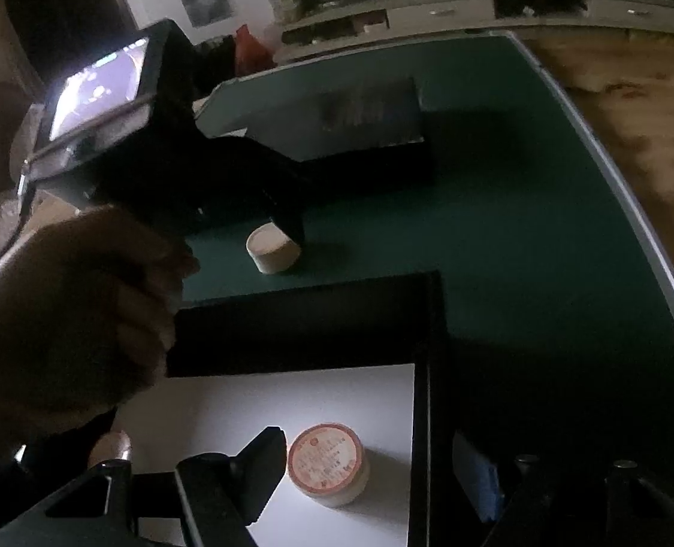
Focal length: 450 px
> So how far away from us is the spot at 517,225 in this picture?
Approximately 32.3 centimetres
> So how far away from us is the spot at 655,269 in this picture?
Approximately 25.7 centimetres
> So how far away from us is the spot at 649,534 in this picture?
Approximately 4.8 centimetres
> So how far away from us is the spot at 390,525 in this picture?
Approximately 19.3 centimetres
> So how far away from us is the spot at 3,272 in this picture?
Approximately 13.3 centimetres
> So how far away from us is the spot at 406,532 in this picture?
Approximately 18.8 centimetres
